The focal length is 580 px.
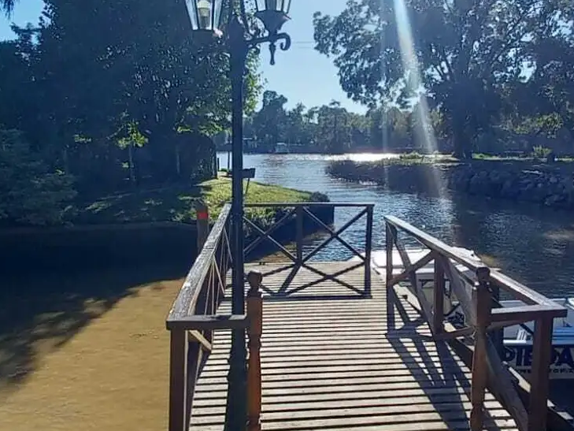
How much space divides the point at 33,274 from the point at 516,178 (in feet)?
81.2

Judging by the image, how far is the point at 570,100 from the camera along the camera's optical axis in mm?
37213

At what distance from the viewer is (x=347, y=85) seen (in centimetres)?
4486

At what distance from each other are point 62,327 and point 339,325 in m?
5.37

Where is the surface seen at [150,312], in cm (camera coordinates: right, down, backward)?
(-242, 172, -1026)

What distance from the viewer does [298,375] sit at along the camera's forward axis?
4904 mm

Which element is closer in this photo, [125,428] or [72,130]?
[125,428]

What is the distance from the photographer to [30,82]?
17561mm

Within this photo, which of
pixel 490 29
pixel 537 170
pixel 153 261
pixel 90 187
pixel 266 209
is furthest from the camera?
pixel 490 29

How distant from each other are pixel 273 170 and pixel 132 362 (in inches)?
1806

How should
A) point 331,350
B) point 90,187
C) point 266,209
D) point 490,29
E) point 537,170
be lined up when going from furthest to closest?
point 490,29 → point 537,170 → point 90,187 → point 266,209 → point 331,350

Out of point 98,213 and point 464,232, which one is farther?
point 464,232

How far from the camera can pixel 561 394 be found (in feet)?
23.5

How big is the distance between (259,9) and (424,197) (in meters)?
28.8

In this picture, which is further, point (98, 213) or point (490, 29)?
point (490, 29)

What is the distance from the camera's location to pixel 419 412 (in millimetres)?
4213

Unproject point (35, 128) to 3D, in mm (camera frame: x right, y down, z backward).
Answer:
(-7394, -2567, -17219)

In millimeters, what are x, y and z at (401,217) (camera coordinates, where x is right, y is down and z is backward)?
(4664, 102, -23379)

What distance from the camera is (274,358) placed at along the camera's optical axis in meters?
5.30

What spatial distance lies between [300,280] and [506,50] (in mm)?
36876

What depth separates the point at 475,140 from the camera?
49878 millimetres

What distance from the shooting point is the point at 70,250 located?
547 inches

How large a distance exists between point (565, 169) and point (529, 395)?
32576 mm
